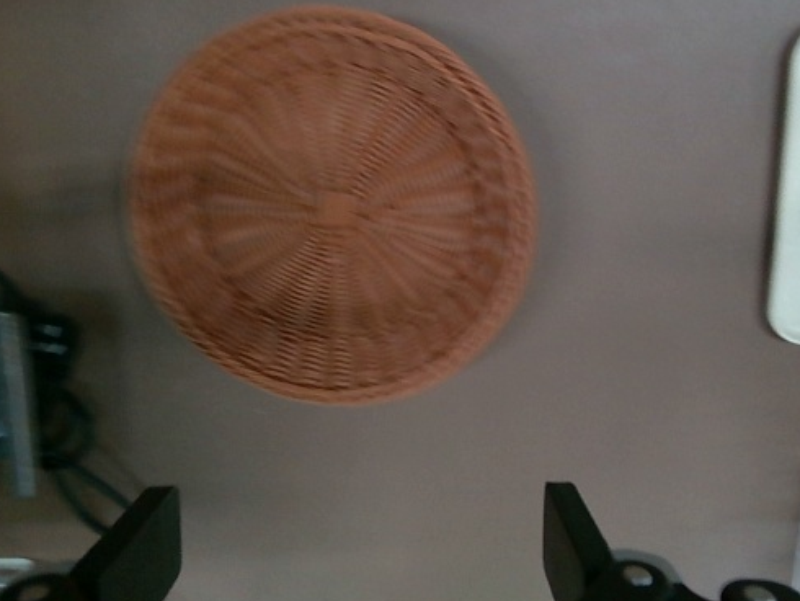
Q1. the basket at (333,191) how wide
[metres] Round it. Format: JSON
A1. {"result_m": 0.29}

